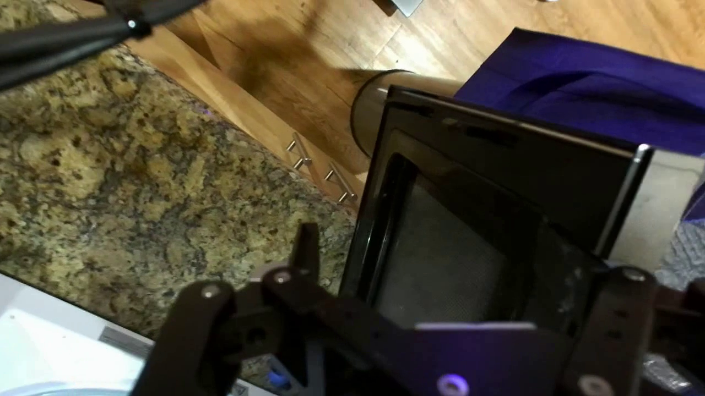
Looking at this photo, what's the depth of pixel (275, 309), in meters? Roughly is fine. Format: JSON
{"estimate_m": 0.11}

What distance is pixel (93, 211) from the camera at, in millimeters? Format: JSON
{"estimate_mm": 376}

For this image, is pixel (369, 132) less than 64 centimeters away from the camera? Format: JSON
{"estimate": false}

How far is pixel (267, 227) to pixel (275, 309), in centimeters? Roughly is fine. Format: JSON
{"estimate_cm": 32}

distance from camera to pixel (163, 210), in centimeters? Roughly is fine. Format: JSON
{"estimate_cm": 39}

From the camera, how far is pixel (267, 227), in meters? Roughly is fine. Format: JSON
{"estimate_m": 0.42}

